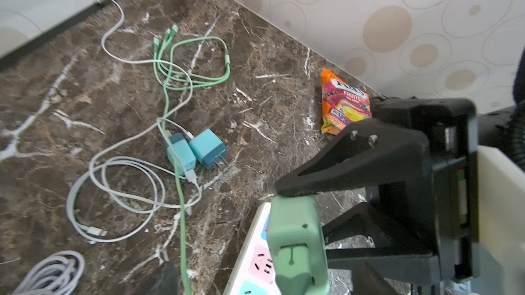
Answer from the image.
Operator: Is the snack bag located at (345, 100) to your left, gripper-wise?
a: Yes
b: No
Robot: b
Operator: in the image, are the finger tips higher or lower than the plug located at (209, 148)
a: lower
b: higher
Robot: a
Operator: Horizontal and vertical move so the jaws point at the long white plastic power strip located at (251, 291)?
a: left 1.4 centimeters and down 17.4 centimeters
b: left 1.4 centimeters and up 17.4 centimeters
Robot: a
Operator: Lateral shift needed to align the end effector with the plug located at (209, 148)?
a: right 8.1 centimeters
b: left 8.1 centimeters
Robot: b
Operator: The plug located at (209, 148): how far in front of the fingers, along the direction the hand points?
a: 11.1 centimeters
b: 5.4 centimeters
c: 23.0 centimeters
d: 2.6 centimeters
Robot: c
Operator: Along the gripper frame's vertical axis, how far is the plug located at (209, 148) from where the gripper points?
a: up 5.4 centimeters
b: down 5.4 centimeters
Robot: b
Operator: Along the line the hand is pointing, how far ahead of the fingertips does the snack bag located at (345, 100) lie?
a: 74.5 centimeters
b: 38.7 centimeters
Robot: b
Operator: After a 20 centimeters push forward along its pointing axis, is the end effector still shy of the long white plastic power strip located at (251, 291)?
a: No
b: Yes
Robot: a
